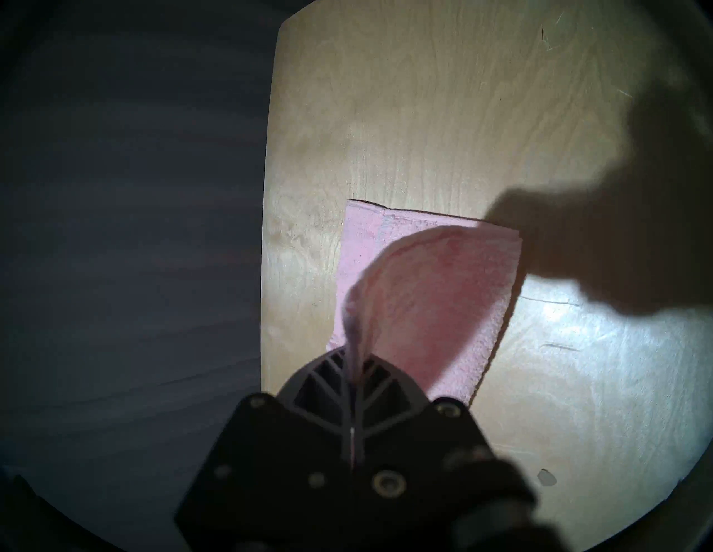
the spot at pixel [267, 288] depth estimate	20 inches
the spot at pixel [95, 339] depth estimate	31 inches
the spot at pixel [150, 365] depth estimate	37 inches
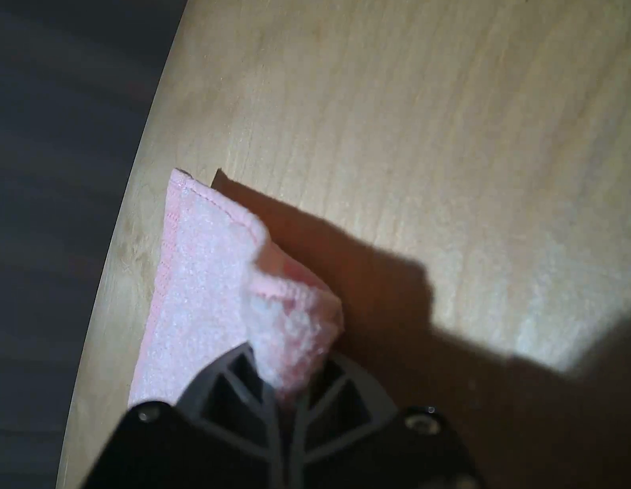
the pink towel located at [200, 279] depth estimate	7 inches
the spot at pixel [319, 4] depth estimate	7 inches
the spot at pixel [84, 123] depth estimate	30 inches
